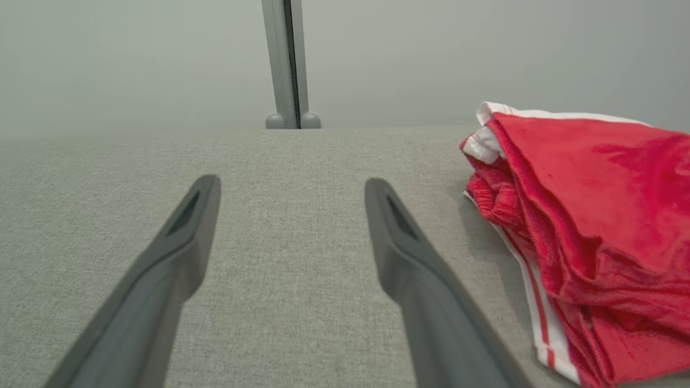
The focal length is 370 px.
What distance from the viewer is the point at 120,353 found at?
0.057m

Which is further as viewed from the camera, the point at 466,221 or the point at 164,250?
the point at 466,221

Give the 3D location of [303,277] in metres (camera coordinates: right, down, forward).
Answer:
(-0.028, 0.054, 0.243)

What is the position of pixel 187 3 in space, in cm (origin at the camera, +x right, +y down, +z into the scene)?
(-26.6, -32.5, 57.3)

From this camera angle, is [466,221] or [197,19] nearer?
[466,221]

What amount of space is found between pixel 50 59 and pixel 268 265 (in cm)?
72.0

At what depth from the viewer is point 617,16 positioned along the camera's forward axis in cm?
58.6

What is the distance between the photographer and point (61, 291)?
0.753 ft

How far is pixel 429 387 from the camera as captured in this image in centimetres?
6.9

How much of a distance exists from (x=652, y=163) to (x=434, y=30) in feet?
1.422

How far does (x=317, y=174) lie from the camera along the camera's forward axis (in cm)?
33.6

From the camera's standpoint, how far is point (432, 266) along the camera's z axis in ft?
0.257

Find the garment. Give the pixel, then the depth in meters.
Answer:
(630, 231), 0.203 meters

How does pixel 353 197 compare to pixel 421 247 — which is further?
pixel 353 197

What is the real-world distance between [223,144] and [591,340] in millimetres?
345

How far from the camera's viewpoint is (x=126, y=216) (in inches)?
11.34

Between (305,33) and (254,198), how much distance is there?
1.352 ft

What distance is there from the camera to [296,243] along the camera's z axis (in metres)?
0.266
